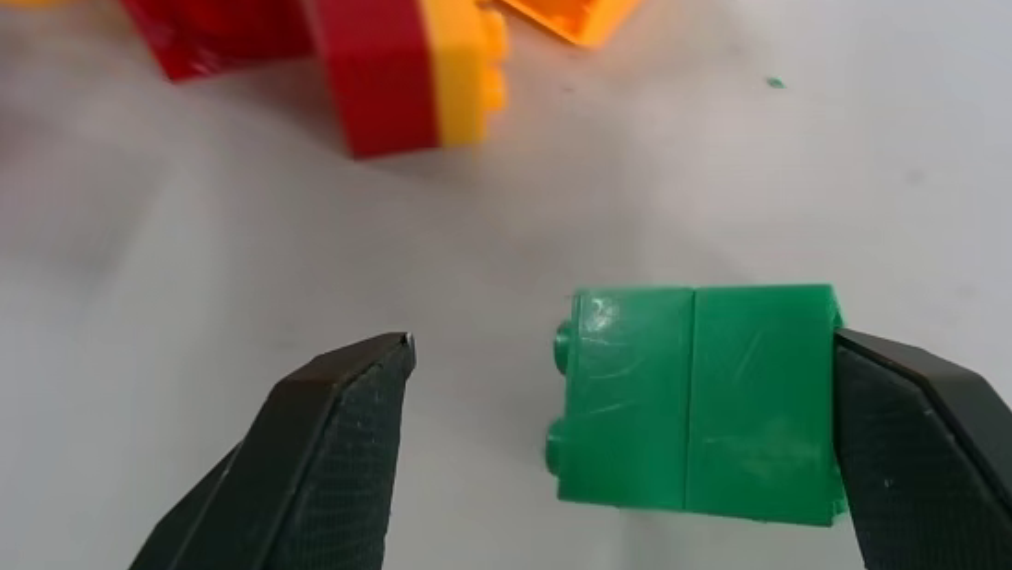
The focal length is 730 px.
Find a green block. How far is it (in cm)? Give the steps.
Position in the image: (616, 451)
Edge pixels: (614, 505), (624, 289)
Apparent size = √((624 - 614)² + (505 - 289)²) = 216 px
Actual size ≈ 3.2 cm
Depth = focal length · actual size / apparent size = 730 · 3.2 / 216 = 10.8 cm
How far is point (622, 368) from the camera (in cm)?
10.6
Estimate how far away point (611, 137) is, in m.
0.165
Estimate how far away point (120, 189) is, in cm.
14.8
